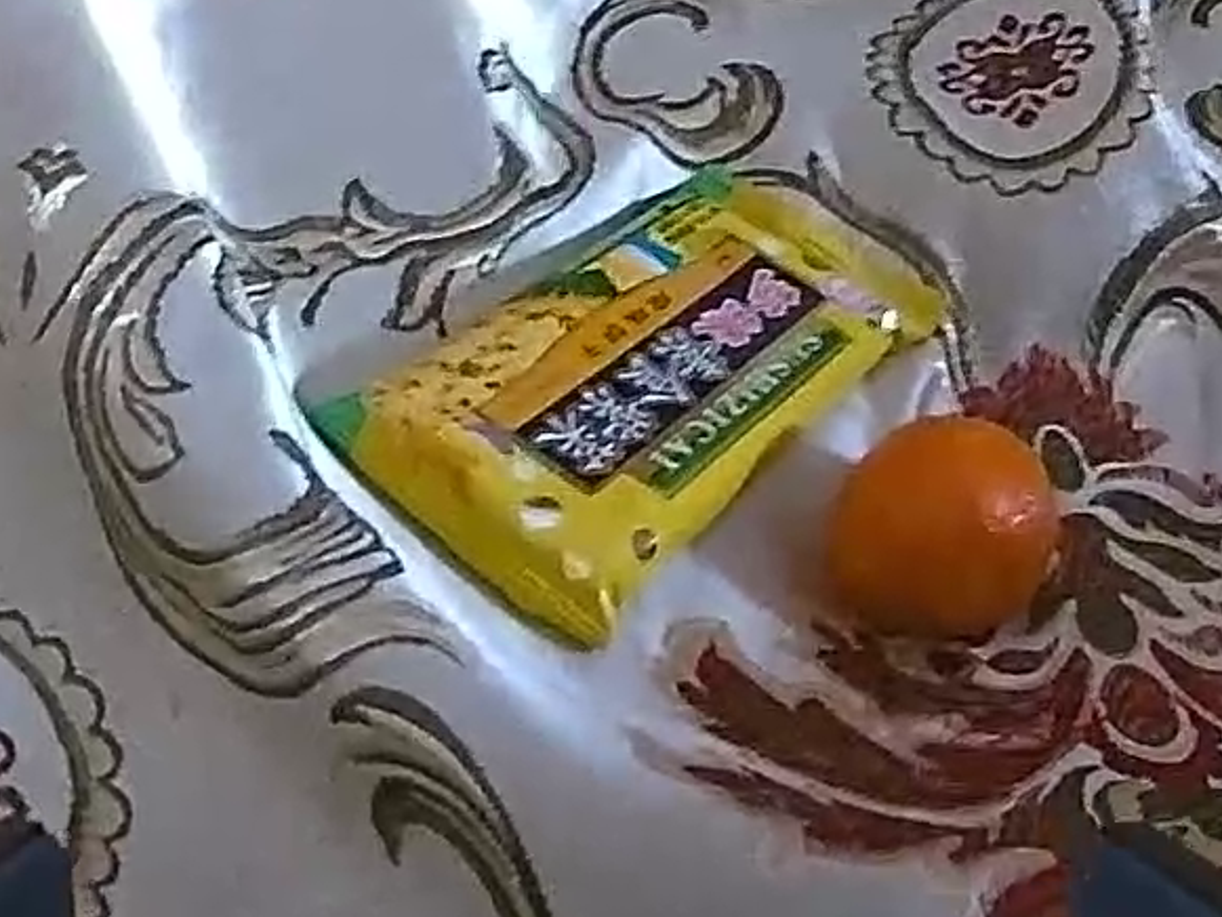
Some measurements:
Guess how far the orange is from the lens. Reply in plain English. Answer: I'd estimate 9.4 in.
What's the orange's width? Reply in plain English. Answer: The orange: about 1.6 in.
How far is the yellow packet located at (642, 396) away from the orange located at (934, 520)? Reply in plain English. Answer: approx 2.0 in
